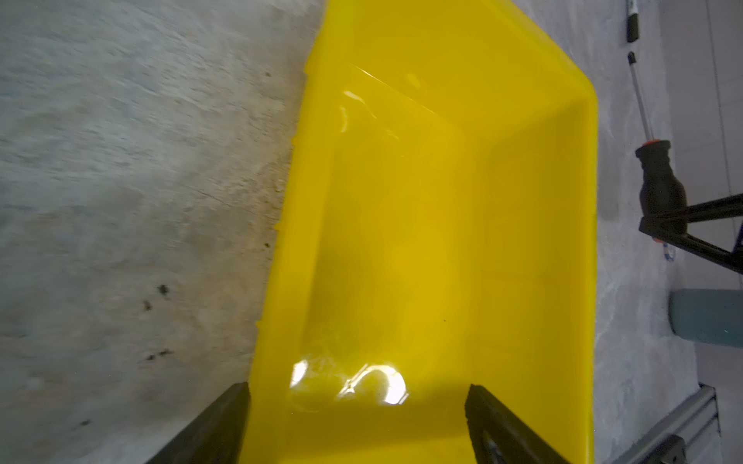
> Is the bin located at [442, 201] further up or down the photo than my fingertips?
Up.
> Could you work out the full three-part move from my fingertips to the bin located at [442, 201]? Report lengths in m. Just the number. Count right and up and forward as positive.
(0.056, 0.024, 0.117)
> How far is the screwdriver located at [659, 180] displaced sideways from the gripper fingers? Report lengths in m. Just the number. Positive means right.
0.310
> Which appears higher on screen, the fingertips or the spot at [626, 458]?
The fingertips.
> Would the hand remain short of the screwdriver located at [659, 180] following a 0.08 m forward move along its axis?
Yes.
